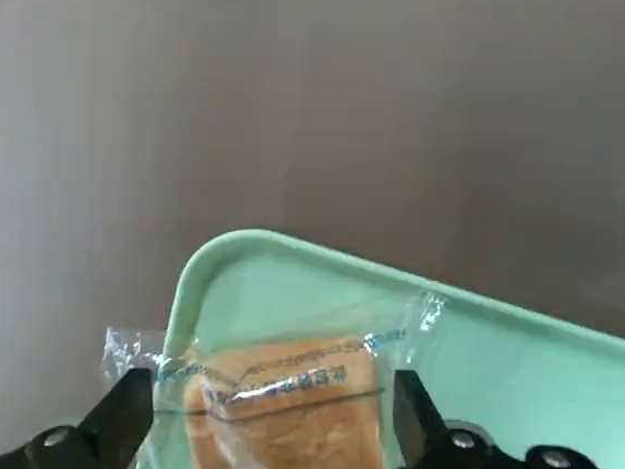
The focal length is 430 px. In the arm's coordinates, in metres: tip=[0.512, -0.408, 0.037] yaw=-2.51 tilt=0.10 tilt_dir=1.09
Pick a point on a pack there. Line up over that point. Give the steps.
Pack there: at (280, 410)
Spot straight below the gripper: (286, 343)
Gap right in the image ≈ -0.001 m
Gap up in the image ≈ -0.024 m
Image right, in the arm's axes = (cos(yaw), sin(yaw)) = (cos(-2.51), sin(-2.51)) = (-0.807, -0.590)
Image up, in the arm's axes = (-sin(yaw), cos(yaw)) = (0.590, -0.807)
Move = gap right × image right + gap up × image up = -0.001 × (-0.807, -0.590) + (-0.024) × (0.590, -0.807) = (-0.013, 0.020) m
New position = tip + move = (0.512, -0.408) + (-0.013, 0.020) = (0.499, -0.388) m
Distance to move = √((-0.013)² + 0.020²) = 0.024 m
Lined up already (within 0.02 m)? 0.024 ≥ 0.02, so no
